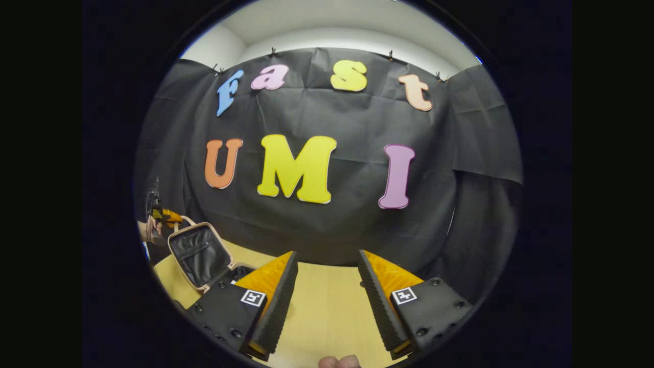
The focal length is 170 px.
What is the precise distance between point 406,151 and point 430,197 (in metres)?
0.297

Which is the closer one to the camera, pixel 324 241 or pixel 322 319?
pixel 322 319

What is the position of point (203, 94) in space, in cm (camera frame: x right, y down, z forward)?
(-93.6, -92.9, 78.6)

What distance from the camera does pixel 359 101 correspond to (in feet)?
2.216

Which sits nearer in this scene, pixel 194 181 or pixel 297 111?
pixel 297 111

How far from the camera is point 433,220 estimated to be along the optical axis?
0.744m

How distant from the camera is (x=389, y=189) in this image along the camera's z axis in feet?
2.291

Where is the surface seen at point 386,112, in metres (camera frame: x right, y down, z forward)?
(0.305, -0.478, 0.672)

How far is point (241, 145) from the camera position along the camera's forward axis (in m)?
0.796

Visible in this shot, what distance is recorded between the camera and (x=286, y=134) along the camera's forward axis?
29.21 inches

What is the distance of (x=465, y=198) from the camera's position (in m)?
0.697

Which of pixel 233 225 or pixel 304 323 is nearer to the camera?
pixel 304 323

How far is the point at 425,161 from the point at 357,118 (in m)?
0.407

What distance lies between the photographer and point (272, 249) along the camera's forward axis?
84.8cm

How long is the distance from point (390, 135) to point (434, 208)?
481mm

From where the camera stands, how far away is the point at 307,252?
80.9 centimetres

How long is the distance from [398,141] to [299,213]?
59.9 centimetres

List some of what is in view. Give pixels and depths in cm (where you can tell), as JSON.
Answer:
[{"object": "pink-beige suitcase", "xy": [196, 254]}, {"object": "wooden table", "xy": [327, 312], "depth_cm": 47.1}]
